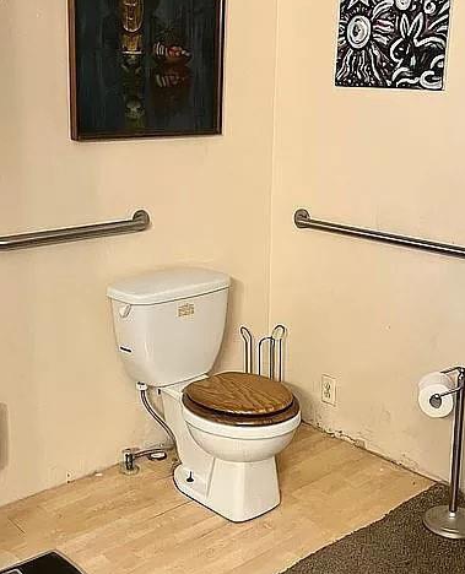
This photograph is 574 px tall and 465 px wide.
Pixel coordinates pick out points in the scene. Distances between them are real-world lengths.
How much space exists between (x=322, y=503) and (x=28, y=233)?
4.17 ft

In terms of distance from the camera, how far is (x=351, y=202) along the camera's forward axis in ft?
9.24

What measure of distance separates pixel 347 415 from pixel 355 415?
0.04m

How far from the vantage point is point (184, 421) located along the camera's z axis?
8.48 feet

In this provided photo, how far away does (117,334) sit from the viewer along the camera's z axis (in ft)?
8.46

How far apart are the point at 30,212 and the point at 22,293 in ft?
0.82

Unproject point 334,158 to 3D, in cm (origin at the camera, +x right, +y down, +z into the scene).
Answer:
(36, -46, 283)

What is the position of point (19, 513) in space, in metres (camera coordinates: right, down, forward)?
(-0.67, 0.71, 2.48)

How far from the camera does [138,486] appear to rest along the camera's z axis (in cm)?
268

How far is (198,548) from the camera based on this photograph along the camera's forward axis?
2.34 meters

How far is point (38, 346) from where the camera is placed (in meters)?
2.48

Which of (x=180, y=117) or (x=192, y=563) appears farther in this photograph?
(x=180, y=117)

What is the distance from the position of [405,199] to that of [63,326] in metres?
1.20

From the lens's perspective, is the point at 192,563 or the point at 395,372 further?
the point at 395,372

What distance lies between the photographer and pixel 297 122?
2.92 m

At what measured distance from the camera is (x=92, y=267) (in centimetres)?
257

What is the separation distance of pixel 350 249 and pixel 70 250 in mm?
1002

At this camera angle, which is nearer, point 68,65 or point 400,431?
point 68,65

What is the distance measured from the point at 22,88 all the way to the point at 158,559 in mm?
1414

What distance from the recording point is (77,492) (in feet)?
8.59

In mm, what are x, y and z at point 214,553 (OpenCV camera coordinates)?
(-54, 775, 2320)
